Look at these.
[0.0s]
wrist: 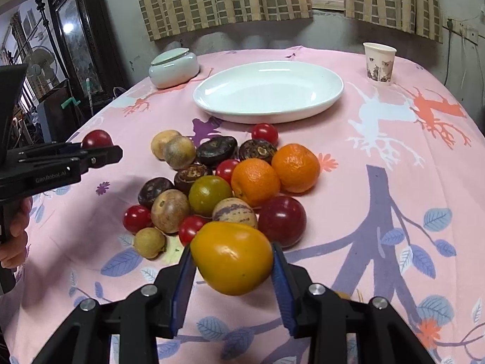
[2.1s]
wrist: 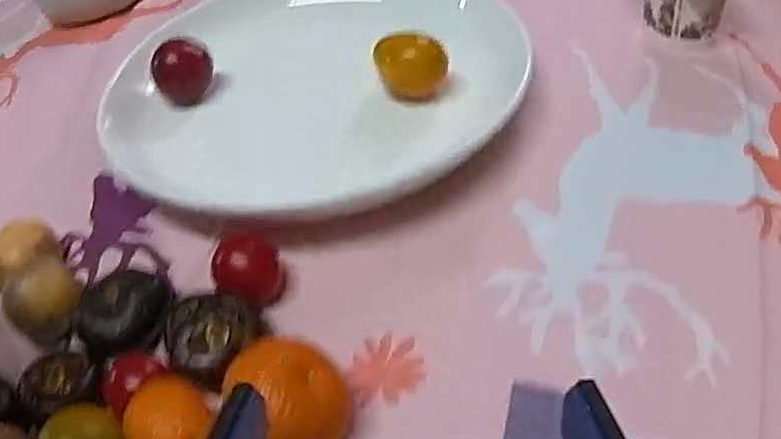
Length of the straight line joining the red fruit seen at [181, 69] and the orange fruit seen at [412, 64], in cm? 14.1 centimetres.
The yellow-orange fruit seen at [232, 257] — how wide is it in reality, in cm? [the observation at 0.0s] 3.8 centimetres.
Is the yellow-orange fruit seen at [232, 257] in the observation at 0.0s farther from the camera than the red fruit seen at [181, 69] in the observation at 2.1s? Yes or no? No.
